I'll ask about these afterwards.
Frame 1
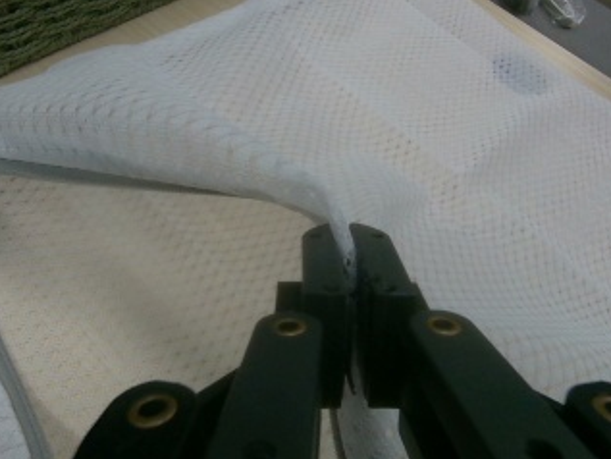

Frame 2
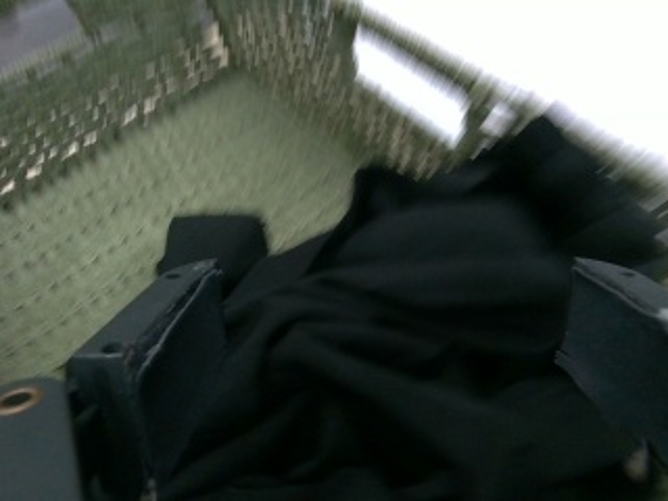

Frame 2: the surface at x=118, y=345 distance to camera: 7cm
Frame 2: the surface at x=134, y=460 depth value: 7cm
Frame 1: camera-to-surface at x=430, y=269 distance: 22cm
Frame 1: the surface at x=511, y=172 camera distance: 27cm
